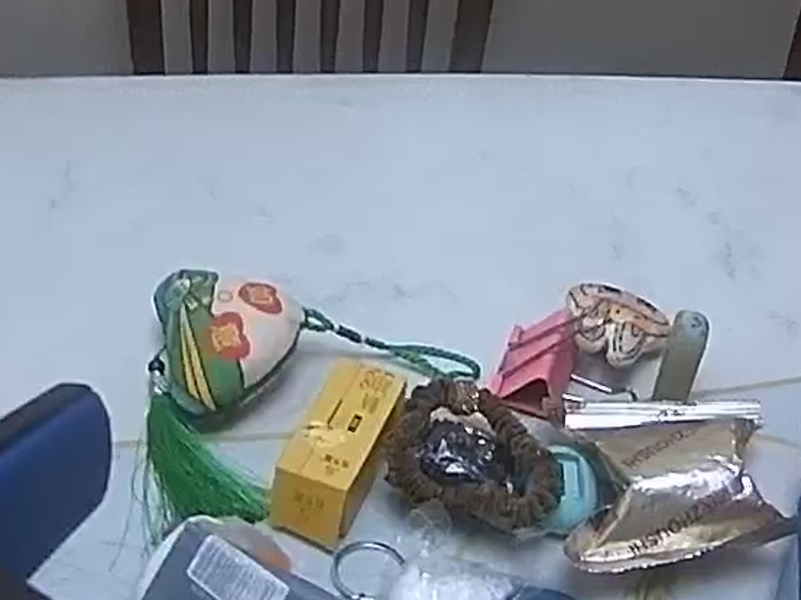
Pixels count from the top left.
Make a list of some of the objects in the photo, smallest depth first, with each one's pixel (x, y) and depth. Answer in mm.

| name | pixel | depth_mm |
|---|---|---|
| yellow small box | [320, 483] | 395 |
| brown hair scrunchie | [505, 508] | 398 |
| gold foil packet | [680, 480] | 403 |

